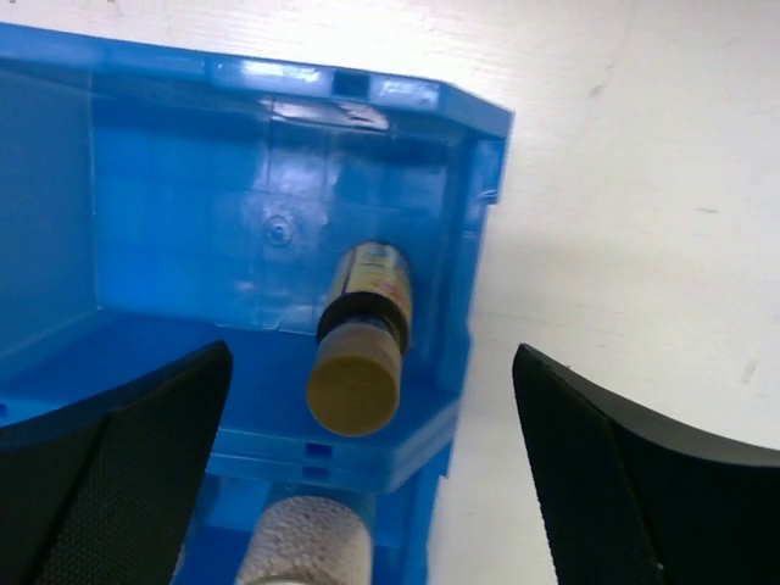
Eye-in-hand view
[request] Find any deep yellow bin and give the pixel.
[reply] not in this picture
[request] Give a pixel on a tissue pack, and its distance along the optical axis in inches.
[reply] no tissue pack visible
[request] At which pixel can you see a blue bin, and how far away, in inches?
[reply] (183, 219), 11.0 inches
